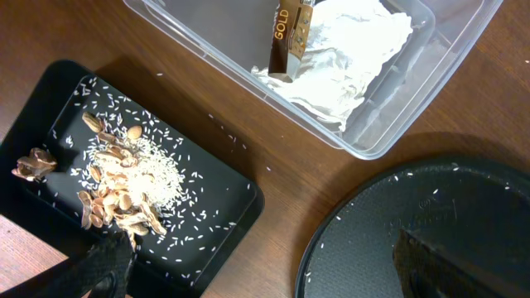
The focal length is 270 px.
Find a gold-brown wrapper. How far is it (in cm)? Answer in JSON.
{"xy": [286, 37], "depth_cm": 26.7}
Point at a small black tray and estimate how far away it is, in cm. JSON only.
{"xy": [224, 233], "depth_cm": 33.5}
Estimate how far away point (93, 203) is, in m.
0.33
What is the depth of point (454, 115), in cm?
32.5
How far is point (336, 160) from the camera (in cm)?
33.0
